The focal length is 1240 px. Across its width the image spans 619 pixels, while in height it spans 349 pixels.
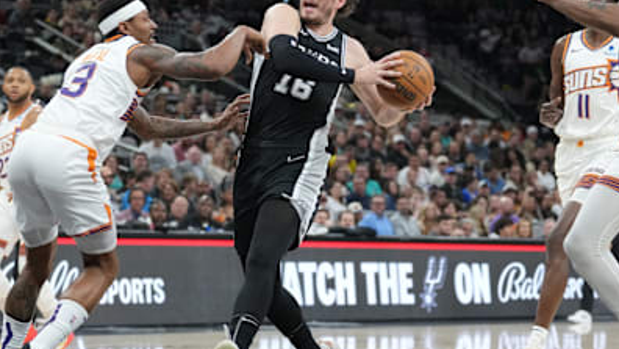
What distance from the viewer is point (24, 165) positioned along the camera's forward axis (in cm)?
639

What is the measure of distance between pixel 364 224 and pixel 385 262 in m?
0.90

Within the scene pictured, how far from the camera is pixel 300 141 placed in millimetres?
6477

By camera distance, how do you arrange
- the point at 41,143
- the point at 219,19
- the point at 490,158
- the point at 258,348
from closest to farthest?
the point at 41,143 → the point at 258,348 → the point at 490,158 → the point at 219,19

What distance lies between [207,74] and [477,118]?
23.4 metres

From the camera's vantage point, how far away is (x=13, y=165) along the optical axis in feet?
21.2

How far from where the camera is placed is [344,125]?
23.4m

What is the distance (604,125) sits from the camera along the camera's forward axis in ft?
30.0

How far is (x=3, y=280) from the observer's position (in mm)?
10248

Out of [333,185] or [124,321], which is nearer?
[124,321]

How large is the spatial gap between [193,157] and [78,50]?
4913 mm

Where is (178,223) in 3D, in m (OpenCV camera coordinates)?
(-1.63, 0.60, 15.51)

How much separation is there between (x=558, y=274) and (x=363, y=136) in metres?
13.0

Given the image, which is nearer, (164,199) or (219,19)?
(164,199)

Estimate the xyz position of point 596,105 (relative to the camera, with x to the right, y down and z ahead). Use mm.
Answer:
(2118, -508, 9141)

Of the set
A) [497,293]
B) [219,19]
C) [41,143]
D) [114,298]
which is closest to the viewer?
[41,143]

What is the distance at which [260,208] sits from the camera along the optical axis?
634 cm

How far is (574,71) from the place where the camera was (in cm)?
912

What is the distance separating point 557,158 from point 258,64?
3.65 meters

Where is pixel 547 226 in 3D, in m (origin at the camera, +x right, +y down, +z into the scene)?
(3.60, 0.78, 18.70)

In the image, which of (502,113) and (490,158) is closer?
(490,158)

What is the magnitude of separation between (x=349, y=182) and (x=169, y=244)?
5.16 m

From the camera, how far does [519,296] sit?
58.0 feet
